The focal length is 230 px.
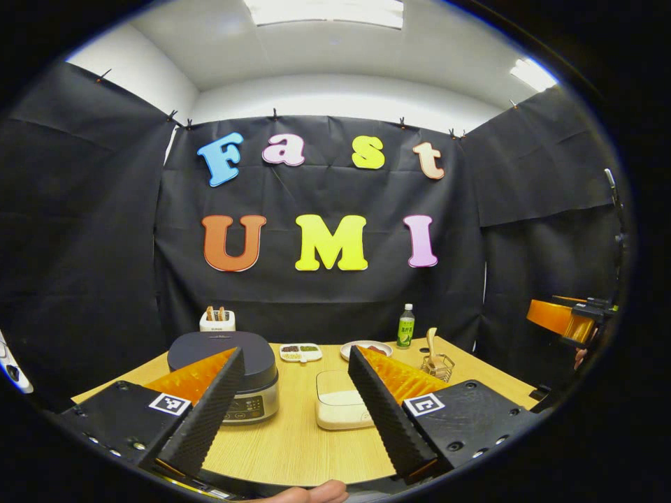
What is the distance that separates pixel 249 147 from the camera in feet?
3.29

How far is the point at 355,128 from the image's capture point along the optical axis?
1.10 metres

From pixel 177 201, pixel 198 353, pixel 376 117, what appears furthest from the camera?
pixel 376 117

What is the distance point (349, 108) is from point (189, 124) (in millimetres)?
1042

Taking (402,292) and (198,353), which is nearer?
(198,353)

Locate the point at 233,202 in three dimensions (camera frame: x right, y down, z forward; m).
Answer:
(-0.480, -0.271, 0.958)

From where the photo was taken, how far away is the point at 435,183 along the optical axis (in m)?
1.06

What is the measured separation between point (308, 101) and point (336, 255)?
129.8 centimetres

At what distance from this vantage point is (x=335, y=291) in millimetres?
983

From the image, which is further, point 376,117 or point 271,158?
point 376,117

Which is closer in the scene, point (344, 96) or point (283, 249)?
point (283, 249)

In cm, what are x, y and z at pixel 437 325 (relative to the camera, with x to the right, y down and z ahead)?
(51.9, 40.7, 97.7)

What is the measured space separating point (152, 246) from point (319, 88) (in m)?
1.83

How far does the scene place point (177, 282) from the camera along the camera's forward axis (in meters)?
0.86

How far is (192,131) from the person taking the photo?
944mm

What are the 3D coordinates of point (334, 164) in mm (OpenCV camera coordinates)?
(7, -499, 1054)

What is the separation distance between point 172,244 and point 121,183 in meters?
0.45

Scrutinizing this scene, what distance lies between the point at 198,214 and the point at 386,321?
106.4 cm

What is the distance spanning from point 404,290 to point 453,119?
1414 mm

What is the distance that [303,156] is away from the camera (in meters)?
1.05

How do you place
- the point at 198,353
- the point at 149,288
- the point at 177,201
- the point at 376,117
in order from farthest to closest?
the point at 376,117
the point at 177,201
the point at 149,288
the point at 198,353

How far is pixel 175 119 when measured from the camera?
91.3 cm

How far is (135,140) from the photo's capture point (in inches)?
24.59
